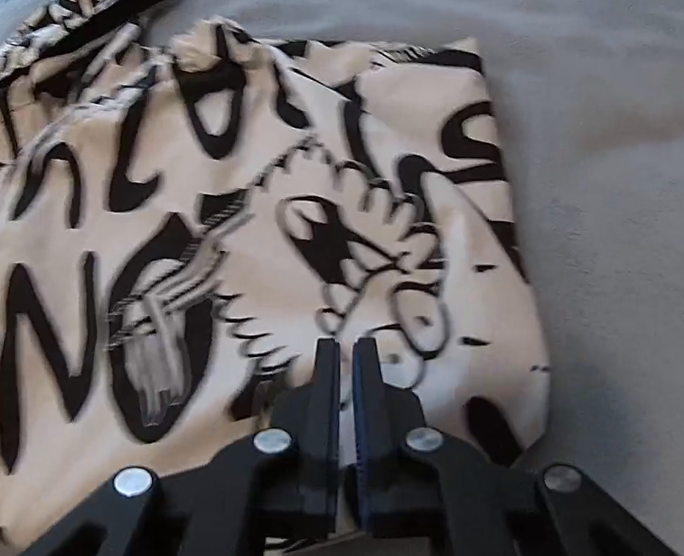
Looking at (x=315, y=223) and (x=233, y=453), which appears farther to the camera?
(x=315, y=223)

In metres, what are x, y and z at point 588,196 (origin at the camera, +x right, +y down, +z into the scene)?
(0.111, -0.034, 0.177)

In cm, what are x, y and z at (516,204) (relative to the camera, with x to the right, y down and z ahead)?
(7.6, -3.1, 18.3)

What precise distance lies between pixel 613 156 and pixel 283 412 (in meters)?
0.189

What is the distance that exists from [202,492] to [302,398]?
3.6 centimetres

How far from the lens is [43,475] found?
0.503 feet

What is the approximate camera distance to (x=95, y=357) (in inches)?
7.05

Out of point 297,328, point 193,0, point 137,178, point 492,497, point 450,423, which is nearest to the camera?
point 492,497

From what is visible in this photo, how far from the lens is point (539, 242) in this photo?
175mm

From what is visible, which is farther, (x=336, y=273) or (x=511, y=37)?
(x=511, y=37)

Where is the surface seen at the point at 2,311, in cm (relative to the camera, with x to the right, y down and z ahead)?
(-17.5, 2.2, 18.3)

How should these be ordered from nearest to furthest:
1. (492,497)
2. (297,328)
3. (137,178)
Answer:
(492,497) < (297,328) < (137,178)

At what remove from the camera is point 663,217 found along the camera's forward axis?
0.162 m

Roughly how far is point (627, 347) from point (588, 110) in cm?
12.5

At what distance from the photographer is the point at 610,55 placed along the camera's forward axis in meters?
0.209

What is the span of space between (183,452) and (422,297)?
103 mm

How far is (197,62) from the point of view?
0.234m

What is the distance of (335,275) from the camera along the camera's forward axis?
171 millimetres

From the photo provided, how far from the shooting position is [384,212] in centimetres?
17.0

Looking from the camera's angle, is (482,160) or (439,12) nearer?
(482,160)

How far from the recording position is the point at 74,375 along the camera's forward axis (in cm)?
17.5

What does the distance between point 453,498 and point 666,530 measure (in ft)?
0.413

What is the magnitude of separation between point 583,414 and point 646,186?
0.360ft
